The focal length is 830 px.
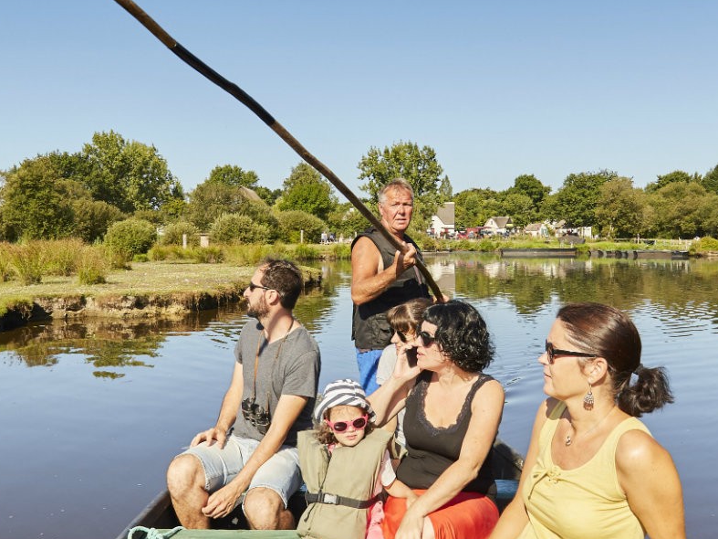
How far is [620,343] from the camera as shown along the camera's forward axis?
2385mm

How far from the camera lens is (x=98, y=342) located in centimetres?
1374

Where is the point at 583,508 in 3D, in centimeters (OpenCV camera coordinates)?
(64, 68, 240)

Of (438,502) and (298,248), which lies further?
(298,248)

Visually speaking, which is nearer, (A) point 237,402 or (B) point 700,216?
(A) point 237,402

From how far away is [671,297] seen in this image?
2353 centimetres

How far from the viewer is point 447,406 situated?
321cm

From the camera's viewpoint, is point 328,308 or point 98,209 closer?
point 328,308

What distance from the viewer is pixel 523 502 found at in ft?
8.80

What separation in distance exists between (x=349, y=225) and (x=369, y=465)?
66003 millimetres

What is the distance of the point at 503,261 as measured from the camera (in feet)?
173

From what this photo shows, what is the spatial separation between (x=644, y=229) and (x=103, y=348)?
70.0 metres

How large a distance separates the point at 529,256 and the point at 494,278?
27146 mm

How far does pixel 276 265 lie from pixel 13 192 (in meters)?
42.4

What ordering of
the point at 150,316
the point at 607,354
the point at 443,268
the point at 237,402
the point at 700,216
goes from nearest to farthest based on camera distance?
1. the point at 607,354
2. the point at 237,402
3. the point at 150,316
4. the point at 443,268
5. the point at 700,216

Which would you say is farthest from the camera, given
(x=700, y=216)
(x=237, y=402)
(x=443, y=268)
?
(x=700, y=216)

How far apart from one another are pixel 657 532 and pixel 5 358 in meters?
11.4

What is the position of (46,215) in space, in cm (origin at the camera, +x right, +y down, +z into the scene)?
(-1606, -280, 4242)

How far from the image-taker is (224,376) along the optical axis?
1064cm

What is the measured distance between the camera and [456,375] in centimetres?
320

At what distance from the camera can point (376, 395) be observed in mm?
3875

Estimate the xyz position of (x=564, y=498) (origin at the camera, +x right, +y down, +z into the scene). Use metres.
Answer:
(0.60, 0.67, 2.46)

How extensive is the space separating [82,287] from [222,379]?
359 inches
